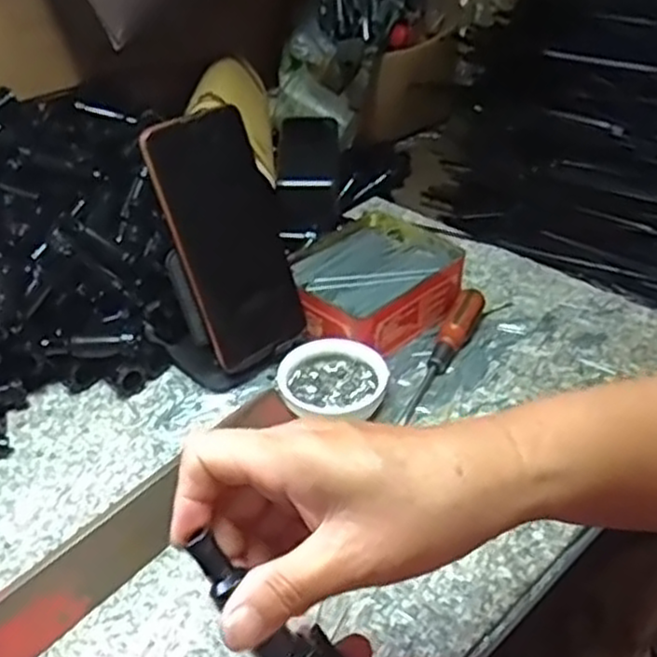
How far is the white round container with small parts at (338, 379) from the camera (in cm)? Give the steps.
Edge pixels: (273, 381), (389, 380)
Physical span ≈ 7.9 cm
Span in the image = sqrt((389 - 273)^2 + (381 - 380)^2) = 116 px
Focal length ≈ 750 px
Depth = focal length * physical span / span in the image = 750 * 7.9 / 116 = 51.1 cm
